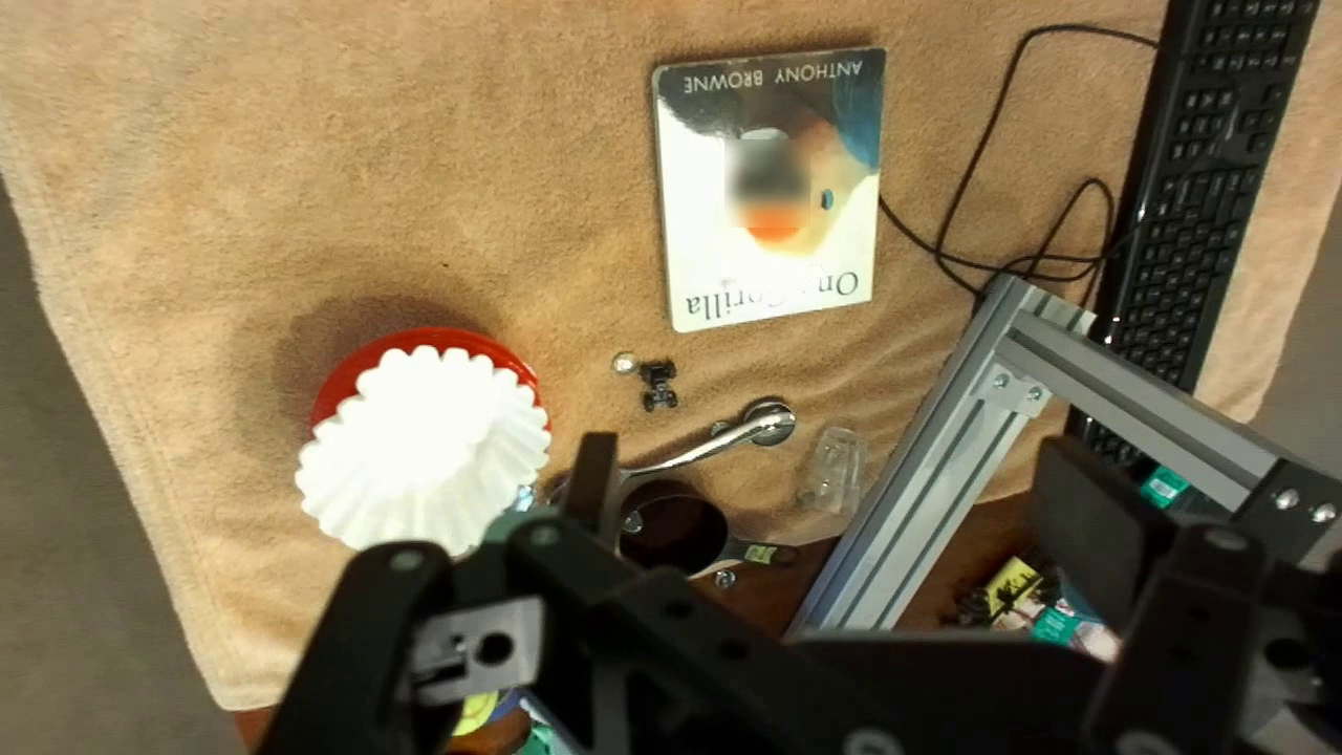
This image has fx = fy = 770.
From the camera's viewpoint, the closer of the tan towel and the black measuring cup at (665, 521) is the tan towel.
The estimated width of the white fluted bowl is 152 mm.
